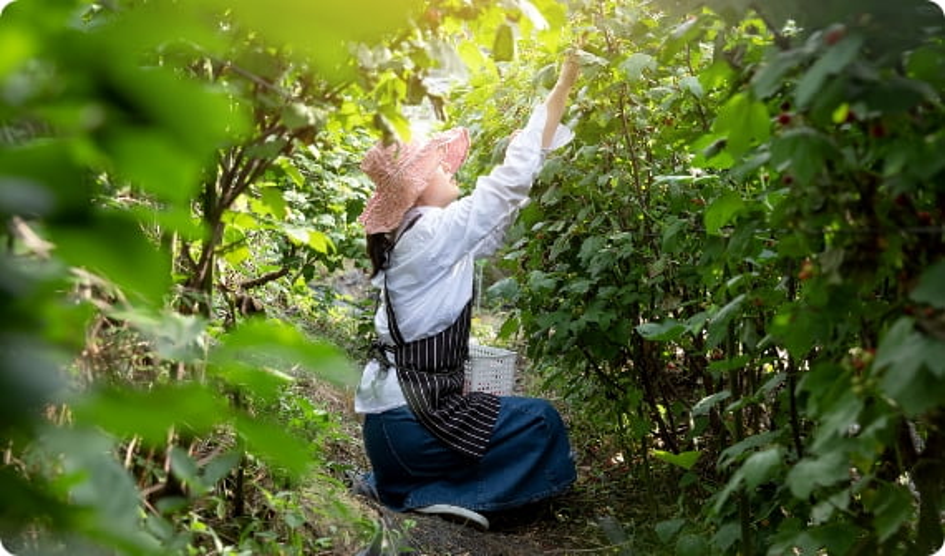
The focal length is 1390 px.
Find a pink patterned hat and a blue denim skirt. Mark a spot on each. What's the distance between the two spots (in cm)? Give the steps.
Pink patterned hat: at (407, 175), depth ~ 336.8 cm
Blue denim skirt: at (463, 477), depth ~ 351.1 cm
Offset across the image ~ 76.5 cm
Depth offset = 351.1 - 336.8 = 14.3 cm
Total distance = sqrt(offset across the image**2 + depth offset**2) = sqrt(76.5**2 + 14.3**2) = 77.8 cm
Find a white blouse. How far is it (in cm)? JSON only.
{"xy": [451, 254], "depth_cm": 339.3}
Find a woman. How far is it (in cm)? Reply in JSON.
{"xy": [435, 331], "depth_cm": 346.1}
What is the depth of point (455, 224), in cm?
334.7
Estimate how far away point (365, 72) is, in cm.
224.9
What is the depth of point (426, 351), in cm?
345.6
